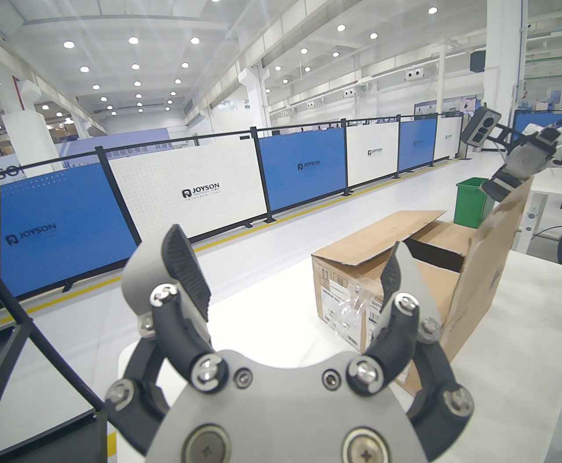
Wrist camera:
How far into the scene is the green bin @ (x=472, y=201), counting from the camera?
Roughly 171.9 cm.

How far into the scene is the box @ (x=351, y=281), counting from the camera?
Roughly 33.3 cm.

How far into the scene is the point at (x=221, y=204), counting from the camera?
Roughly 238.0 cm.

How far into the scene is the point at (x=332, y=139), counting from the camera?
Roughly 287.9 cm.

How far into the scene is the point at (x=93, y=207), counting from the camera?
Roughly 178.0 cm.

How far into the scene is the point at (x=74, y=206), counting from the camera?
Roughly 170.7 cm.

